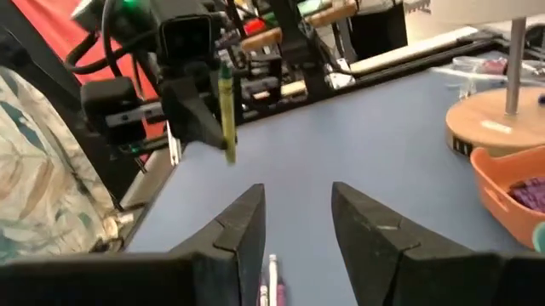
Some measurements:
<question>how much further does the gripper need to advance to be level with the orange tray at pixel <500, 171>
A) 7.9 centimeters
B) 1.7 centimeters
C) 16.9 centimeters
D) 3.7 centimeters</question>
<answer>C) 16.9 centimeters</answer>
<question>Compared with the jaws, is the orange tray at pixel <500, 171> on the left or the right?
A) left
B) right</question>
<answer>B) right</answer>
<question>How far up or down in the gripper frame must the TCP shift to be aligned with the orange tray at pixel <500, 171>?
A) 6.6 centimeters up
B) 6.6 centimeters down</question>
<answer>B) 6.6 centimeters down</answer>
